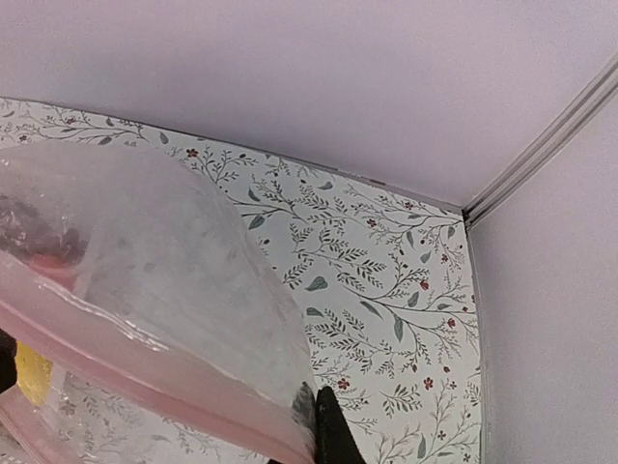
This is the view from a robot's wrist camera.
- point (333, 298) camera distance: 42.6 centimeters.
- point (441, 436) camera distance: 36.5 centimeters.
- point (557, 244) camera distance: 40.6 centimeters.
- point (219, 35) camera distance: 36.3 centimeters.
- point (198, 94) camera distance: 44.4 centimeters.
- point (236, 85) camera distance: 43.1 centimeters.
